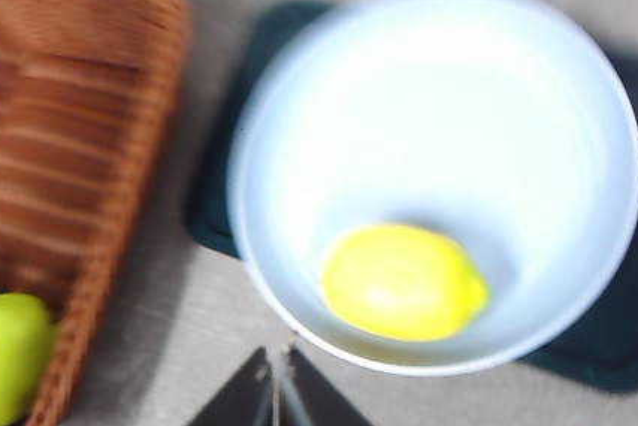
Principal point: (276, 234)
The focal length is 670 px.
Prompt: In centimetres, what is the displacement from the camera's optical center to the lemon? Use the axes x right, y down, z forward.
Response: (5.5, 2.0, 29.4)

